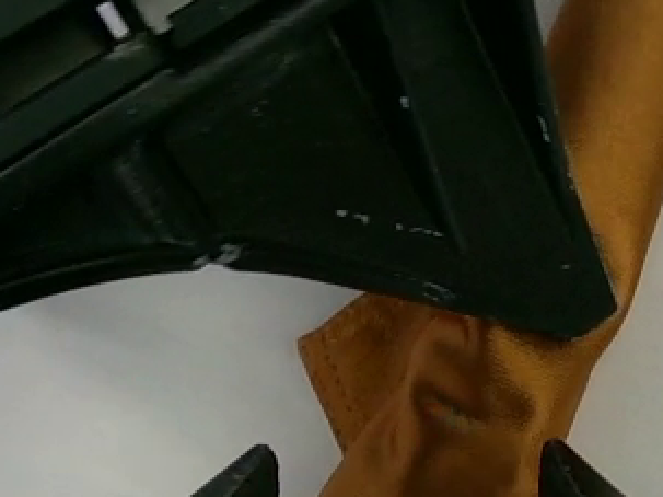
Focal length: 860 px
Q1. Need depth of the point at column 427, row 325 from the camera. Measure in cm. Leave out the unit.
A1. 18.1

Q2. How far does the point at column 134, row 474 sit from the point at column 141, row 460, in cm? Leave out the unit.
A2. 0.4

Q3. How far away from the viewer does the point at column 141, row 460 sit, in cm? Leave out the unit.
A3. 22.4

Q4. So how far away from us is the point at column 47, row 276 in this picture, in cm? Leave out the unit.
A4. 11.4

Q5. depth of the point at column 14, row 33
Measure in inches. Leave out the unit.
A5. 4.1

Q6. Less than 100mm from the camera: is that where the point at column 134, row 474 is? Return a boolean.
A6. False

